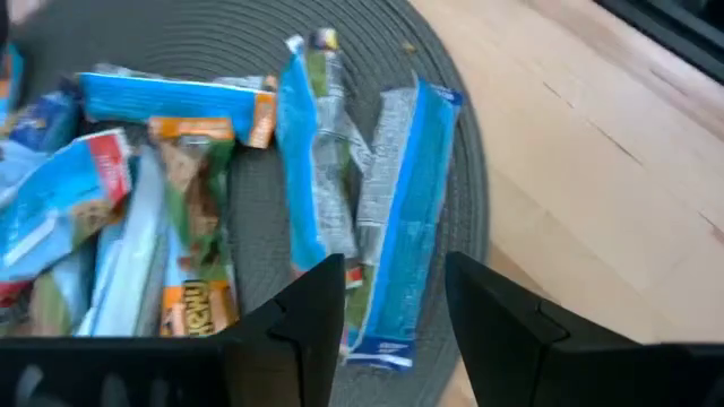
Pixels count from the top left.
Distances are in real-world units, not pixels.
Question: how far away is the spot at pixel (x=85, y=176) from the spot at pixel (x=264, y=283)
Answer in a sentence.
Answer: Going straight from the spot at pixel (x=264, y=283) to the spot at pixel (x=85, y=176) covers 9.9 cm.

Question: please estimate depth for the spot at pixel (x=388, y=261)
Answer in a sentence.
Answer: Looking through the camera, the spot at pixel (x=388, y=261) is about 17.4 cm away.

Question: What's the distance from my viewpoint to the spot at pixel (x=416, y=223)? Answer in a sentence.
Answer: From where the picture was taken, the spot at pixel (x=416, y=223) is about 17.8 cm away.

Question: How much is the distance from the spot at pixel (x=388, y=261) to the spot at pixel (x=458, y=386)? Answer in a sentence.
Answer: The actual distance between the spot at pixel (x=388, y=261) and the spot at pixel (x=458, y=386) is close to 7.2 cm.

Question: What's the z-distance of the spot at pixel (x=85, y=176) from the camera? Tell me briefly.
Answer: The spot at pixel (x=85, y=176) sits 17.1 cm from the camera.

